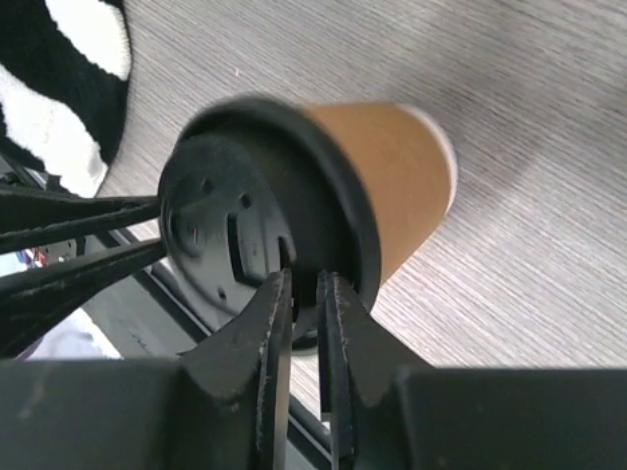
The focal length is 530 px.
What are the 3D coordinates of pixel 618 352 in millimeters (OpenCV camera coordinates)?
(118, 45, 200)

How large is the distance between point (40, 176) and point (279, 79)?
0.822 ft

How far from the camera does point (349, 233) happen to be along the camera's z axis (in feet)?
0.480

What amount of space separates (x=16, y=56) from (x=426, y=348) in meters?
0.295

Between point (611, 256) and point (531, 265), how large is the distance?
0.030 metres

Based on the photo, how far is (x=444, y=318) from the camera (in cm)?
24.9

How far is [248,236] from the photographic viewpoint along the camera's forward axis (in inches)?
6.05

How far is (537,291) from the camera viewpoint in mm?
214

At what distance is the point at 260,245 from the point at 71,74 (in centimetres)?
25.8

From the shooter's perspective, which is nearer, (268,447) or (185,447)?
(185,447)

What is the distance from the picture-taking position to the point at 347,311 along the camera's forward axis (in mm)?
113

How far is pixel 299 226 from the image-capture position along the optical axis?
0.140 m

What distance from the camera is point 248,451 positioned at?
2.46 inches

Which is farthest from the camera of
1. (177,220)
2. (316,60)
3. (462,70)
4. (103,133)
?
(103,133)

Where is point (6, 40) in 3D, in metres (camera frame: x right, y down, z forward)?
(-0.185, -0.117, 0.312)

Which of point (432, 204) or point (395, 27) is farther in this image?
point (395, 27)

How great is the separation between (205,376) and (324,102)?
0.197 metres

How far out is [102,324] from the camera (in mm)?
503

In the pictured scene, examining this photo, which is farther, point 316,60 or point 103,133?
point 103,133

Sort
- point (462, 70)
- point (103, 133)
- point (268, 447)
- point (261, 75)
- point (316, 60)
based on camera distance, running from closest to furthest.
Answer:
1. point (268, 447)
2. point (462, 70)
3. point (316, 60)
4. point (261, 75)
5. point (103, 133)

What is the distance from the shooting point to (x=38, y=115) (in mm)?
340

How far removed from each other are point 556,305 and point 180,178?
0.507ft

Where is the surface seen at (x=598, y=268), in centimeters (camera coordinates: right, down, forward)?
(10.7, 1.3, 19.5)
